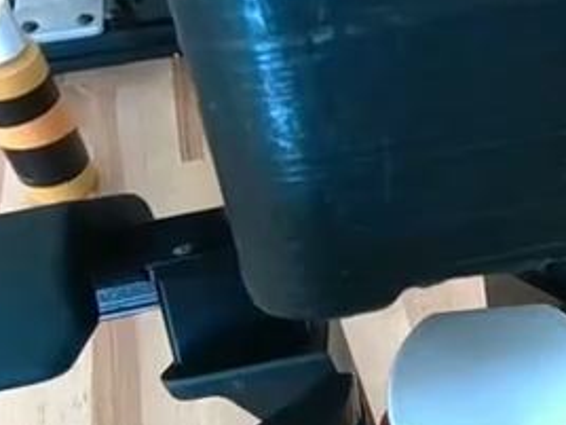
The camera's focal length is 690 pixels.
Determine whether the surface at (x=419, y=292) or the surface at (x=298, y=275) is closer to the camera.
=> the surface at (x=298, y=275)
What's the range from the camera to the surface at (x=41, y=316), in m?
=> 0.113 m
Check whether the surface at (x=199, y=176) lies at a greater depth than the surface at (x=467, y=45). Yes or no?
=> yes
